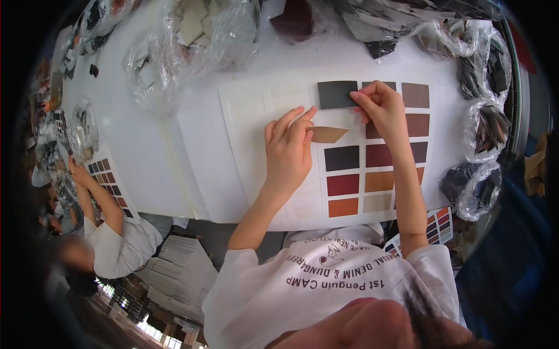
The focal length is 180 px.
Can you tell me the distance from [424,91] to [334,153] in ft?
0.763

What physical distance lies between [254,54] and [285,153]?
0.191m

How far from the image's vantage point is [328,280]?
23.8 centimetres

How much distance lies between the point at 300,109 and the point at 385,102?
0.136m

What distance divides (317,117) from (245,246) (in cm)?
29.9

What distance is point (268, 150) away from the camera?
0.905 feet

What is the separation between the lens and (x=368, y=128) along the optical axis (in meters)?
0.298

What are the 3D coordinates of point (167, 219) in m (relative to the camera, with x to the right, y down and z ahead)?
(-0.660, 0.246, 0.804)

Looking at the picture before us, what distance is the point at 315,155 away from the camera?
337 mm

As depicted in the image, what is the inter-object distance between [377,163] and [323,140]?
14.2 centimetres

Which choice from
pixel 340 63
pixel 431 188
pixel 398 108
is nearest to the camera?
pixel 398 108

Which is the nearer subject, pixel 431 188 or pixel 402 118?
pixel 402 118

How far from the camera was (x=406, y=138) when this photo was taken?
22.2 centimetres

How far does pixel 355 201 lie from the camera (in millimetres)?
374

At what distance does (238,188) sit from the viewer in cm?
39.3

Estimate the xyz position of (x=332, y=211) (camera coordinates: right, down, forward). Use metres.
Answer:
(0.104, 0.085, 0.392)

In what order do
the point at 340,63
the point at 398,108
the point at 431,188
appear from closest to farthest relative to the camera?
the point at 398,108, the point at 340,63, the point at 431,188

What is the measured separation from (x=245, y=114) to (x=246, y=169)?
0.117m

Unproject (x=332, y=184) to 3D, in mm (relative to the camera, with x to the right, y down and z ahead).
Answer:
(94, 20, 362)

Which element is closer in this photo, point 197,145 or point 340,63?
point 340,63

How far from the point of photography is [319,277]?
24.2 centimetres

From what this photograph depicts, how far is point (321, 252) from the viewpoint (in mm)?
292

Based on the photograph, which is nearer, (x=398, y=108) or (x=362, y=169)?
(x=398, y=108)
